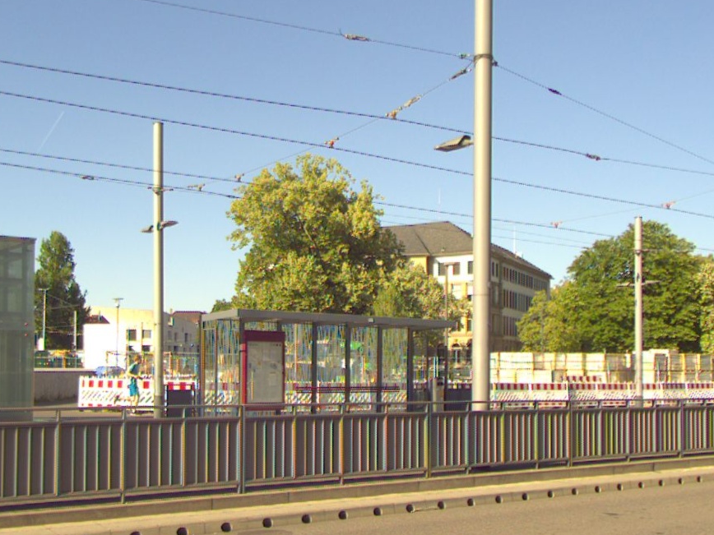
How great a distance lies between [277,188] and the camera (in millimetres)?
74592

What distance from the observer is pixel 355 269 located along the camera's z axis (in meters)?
74.6

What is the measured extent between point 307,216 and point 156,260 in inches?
2172

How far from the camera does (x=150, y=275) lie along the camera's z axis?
19.7 meters

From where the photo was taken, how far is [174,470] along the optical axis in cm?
831

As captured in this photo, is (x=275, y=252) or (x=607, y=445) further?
(x=275, y=252)

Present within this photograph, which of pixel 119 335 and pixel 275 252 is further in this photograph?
pixel 275 252

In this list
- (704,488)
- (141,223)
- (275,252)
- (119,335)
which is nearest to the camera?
(704,488)

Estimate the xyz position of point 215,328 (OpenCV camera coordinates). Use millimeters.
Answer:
(-3743, 1518, 21000)

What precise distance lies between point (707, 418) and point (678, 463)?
1.69 meters

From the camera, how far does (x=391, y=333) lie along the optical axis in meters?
25.0

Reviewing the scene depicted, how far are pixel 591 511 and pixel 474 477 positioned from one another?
1.96 metres

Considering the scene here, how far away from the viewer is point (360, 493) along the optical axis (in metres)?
9.41

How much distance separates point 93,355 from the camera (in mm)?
44827

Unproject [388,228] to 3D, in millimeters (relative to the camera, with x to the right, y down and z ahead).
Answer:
(2811, -3561, 81276)

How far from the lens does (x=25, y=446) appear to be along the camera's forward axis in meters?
7.36

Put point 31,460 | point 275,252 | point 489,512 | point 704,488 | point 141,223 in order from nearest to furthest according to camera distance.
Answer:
point 31,460 → point 489,512 → point 704,488 → point 141,223 → point 275,252

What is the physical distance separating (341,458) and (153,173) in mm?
12240

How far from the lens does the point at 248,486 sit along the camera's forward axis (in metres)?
8.84

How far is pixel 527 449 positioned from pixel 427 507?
2905 mm

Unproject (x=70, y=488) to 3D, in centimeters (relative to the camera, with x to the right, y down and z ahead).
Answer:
(-282, 208, 755)

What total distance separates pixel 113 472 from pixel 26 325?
37.9 feet
